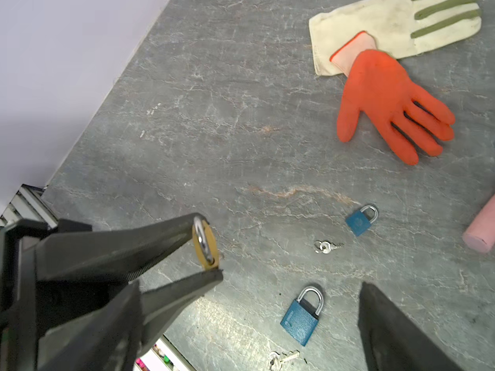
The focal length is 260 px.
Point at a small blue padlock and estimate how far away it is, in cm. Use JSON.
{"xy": [361, 220], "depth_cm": 35.3}
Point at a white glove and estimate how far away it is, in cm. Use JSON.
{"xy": [394, 19], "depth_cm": 43.5}
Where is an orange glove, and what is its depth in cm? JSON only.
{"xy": [387, 102], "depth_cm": 38.4}
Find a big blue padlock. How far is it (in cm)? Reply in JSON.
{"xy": [302, 319], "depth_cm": 33.4}
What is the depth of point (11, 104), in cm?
53.2
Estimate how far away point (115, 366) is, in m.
0.084
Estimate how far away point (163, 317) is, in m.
0.147
